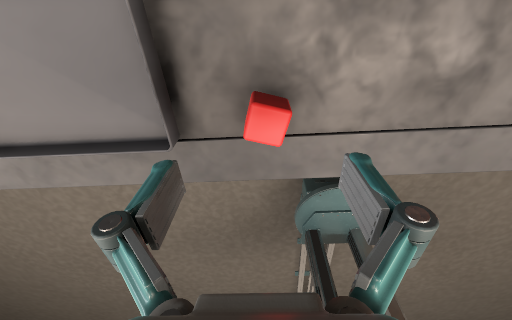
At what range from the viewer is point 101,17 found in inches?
7.27

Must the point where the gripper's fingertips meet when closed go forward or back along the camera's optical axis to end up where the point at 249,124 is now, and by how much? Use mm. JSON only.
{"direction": "forward", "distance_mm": 63}

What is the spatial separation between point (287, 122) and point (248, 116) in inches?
1.37

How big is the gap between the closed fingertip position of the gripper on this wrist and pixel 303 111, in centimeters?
12.1

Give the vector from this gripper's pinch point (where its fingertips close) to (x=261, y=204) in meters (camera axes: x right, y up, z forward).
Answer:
(0.034, -0.289, 1.349)

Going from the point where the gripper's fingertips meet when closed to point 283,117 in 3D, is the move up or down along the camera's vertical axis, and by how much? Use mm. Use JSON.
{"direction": "up", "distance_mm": 45}

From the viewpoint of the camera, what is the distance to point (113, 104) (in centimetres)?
22.6

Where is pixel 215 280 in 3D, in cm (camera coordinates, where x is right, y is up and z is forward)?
(-36.7, -109.3, 202.3)

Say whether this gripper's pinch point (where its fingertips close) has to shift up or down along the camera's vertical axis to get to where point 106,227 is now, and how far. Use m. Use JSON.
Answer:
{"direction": "down", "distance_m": 0.019}

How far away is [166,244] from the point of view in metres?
1.737

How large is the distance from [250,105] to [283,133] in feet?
0.129

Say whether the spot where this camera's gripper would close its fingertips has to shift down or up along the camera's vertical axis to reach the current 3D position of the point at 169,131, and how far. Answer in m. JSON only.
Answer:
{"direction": "up", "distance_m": 0.035}

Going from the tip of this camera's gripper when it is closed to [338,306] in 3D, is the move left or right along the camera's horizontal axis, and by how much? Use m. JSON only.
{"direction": "right", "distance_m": 0.020}

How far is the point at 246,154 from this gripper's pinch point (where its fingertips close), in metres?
0.121

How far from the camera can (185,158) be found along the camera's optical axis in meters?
0.259

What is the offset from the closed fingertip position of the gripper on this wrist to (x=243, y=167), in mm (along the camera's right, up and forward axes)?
(-18, -1, 129)

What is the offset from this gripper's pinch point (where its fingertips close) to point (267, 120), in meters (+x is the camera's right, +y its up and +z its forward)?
(0.007, 0.042, 0.060)

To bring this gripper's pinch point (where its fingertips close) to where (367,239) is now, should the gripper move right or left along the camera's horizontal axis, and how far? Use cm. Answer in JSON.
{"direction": "right", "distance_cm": 4.9}

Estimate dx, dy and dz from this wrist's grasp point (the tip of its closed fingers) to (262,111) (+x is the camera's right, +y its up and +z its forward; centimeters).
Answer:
(0.3, 4.9, 5.6)

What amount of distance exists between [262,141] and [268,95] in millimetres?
45
